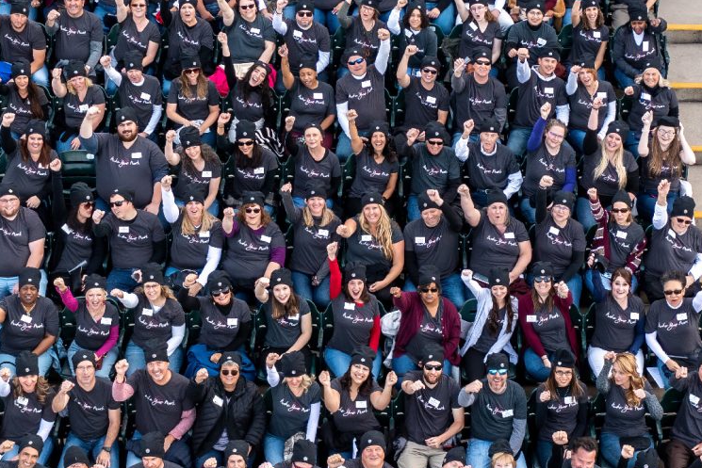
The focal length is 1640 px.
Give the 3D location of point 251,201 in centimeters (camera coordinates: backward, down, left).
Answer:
(-1450, -28, 88)

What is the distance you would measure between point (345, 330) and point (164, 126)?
130 inches

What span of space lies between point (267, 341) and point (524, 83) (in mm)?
3886

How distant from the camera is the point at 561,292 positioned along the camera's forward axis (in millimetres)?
13996

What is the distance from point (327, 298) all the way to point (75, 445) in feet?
8.84

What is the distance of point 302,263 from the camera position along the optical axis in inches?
579

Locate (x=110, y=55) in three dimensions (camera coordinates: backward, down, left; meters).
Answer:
(-16.58, -1.82, 2.44)

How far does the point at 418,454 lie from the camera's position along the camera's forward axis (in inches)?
536

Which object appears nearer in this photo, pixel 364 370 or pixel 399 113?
pixel 364 370

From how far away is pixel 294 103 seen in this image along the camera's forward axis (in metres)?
15.9

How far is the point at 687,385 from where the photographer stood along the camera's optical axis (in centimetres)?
1365

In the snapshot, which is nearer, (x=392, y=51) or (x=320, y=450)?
(x=320, y=450)

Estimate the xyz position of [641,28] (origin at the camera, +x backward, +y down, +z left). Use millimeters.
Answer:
(-16329, -2045, -2889)

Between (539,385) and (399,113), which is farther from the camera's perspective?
(399,113)

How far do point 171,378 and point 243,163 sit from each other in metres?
2.55

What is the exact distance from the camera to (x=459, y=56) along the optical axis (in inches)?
658

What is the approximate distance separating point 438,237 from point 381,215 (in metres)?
0.55

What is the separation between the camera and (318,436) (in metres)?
13.7

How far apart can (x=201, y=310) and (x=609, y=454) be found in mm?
3662

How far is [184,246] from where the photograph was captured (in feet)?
48.1

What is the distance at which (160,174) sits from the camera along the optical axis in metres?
15.2
